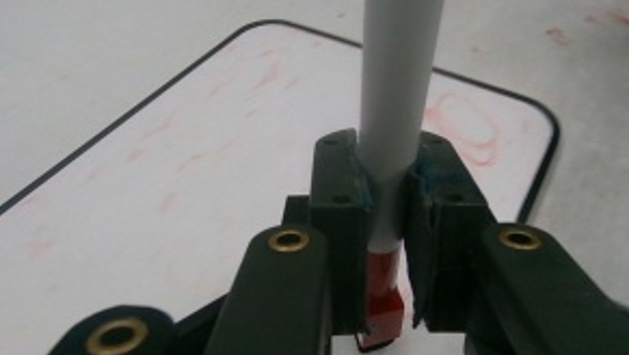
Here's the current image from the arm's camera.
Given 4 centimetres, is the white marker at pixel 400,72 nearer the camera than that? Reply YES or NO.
NO
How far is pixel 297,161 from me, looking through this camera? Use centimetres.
18.2 centimetres
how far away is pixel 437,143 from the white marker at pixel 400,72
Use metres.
0.029 metres
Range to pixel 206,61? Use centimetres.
23.1 centimetres
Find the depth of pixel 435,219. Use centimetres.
8.1 centimetres
